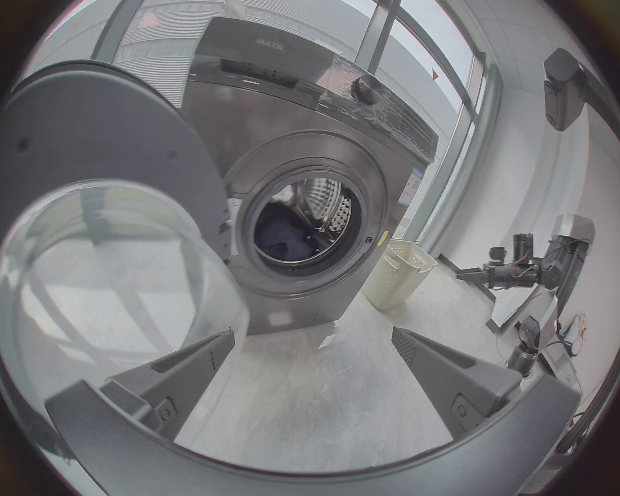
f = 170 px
Operator: Which is the more distant of point (311,241) and point (454,253)?
Robot: point (454,253)
Operator: Point (309,374) or point (444,162), which one's closer?
Robot: point (309,374)
Operator: the depth at point (308,356), in mm? Just the number.
Robot: 580
Operator: Compute the norm of the vector from point (454,253) to point (432,178). Measure in mm. Just the number.
Robot: 1083
Operator: For this image, determine the depth of point (432,178). Measure in mm. Just the number.
Robot: 1575
Operator: Along the viewing direction, how far away is point (340,280), in mm? Just the number.
Robot: 551
Operator: Determine the distance from point (308,356) to point (340,280). Measure in mm. Just the number.
Robot: 334
